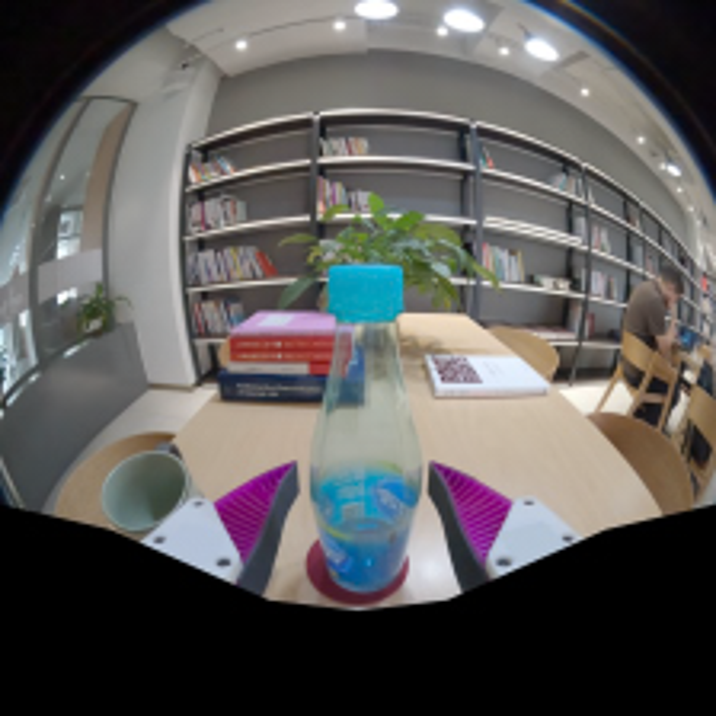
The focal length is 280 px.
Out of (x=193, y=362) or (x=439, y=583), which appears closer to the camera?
(x=439, y=583)

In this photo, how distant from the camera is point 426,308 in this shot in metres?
2.03

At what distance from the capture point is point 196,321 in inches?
79.79

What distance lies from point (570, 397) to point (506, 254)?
1.26 metres

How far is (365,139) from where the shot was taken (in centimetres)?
162.6

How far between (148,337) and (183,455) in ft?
7.21

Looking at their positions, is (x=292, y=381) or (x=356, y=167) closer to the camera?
(x=292, y=381)

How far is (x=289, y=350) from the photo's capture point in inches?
17.12

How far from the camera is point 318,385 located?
1.444 feet

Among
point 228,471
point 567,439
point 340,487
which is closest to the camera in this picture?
point 340,487

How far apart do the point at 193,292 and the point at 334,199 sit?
1345mm

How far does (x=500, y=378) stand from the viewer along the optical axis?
489 millimetres

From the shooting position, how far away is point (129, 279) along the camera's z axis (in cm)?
166.8

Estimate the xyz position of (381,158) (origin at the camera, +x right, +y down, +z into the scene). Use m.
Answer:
(0.148, -1.279, 1.459)

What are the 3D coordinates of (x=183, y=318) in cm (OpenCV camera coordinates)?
(-138.1, -30.8, 187.8)

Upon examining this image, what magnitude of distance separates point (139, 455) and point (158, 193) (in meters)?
2.28

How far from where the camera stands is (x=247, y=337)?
1.418ft

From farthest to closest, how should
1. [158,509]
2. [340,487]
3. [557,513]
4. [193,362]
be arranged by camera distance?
[193,362]
[557,513]
[158,509]
[340,487]

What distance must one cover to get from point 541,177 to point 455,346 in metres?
2.18

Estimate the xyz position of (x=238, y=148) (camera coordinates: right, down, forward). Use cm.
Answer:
(-99.6, -171.8, 163.9)

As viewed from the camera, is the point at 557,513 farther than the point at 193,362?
No

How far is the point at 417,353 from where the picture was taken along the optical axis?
0.67 metres

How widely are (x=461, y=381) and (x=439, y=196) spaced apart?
1.84 meters
